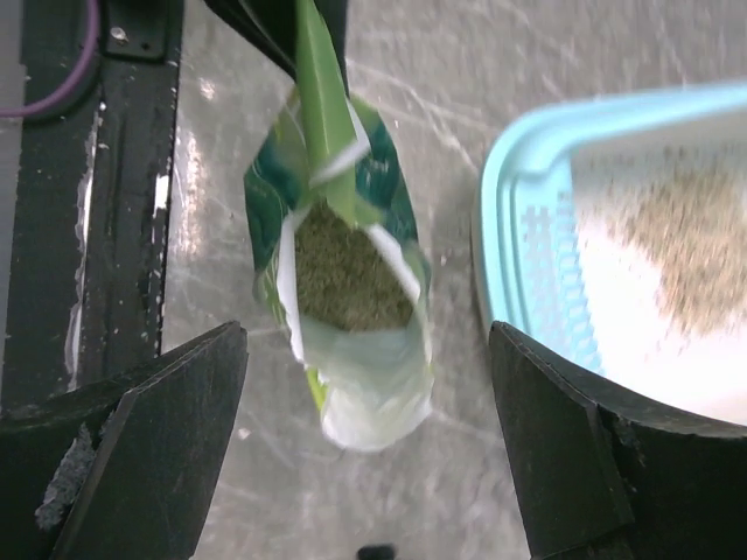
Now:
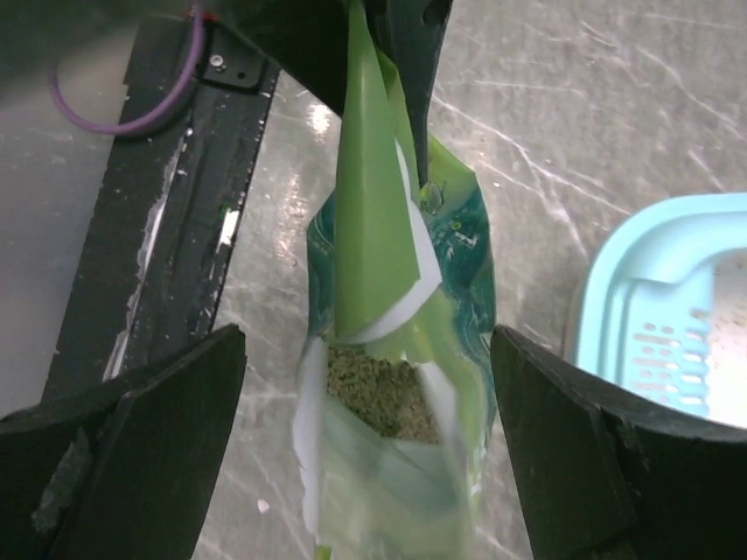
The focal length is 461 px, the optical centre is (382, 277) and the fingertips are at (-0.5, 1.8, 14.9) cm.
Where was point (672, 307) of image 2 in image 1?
[545, 192]
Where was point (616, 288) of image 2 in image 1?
[503, 185]
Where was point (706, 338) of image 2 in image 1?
[572, 214]
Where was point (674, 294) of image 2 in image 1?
[545, 182]
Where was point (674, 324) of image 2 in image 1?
[548, 205]
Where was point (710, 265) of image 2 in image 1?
[567, 157]
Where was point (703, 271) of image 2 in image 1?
[563, 162]
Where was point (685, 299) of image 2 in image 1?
[554, 184]
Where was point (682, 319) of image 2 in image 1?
[553, 200]
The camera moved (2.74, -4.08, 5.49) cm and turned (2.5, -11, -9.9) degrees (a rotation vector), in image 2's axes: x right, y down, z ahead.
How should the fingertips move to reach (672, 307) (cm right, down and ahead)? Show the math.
In image 1: (545, 192)
Lens distortion: small
With the camera's turn undone = (545, 192) rotated by (-2.5, 11, 9.9) degrees = (664, 245)
Disparity in y = 245 − 307 = -62 px
Pixels from centre = 245 − 277 = -32 px
Depth = (focal length × move down − pixels from centre × move ahead) / disparity = (461 × (-4.08) − (-32) × 5.49) / (-62) = (-1880.88 − (-175.68)) / (-62) = -1705.2 / (-62) = 27.5 cm
Right of the camera ≈ 17.6 cm
Down from the camera ≈ 1.8 cm
Offset = (right, down, depth) − fingertips = (17.6, 1.8, 27.5) − (-0.5, 1.8, 14.9) = (18.1, 0.0, 12.6) cm
Would closing now pinch that exact spot? no
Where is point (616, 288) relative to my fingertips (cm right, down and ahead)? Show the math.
In image 1: (503, 185)
Lens distortion: small
With the camera's turn undone = (503, 185) rotated by (-2.5, 11, 9.9) degrees = (616, 231)
Disparity in y = 231 − 288 = -57 px
Pixels from centre = 231 − 277 = -46 px
Depth = (focal length × move down − pixels from centre × move ahead) / disparity = (461 × (-4.08) − (-46) × 5.49) / (-57) = (-1880.88 − (-252.54)) / (-57) = -1628.34 / (-57) = 28.6 cm
Right of the camera ≈ 14.7 cm
Down from the camera ≈ 0.7 cm
Offset = (right, down, depth) − fingertips = (14.7, 0.7, 28.6) − (-0.5, 1.8, 14.9) = (15.2, -1.1, 13.7) cm
Would closing now pinch that exact spot? no
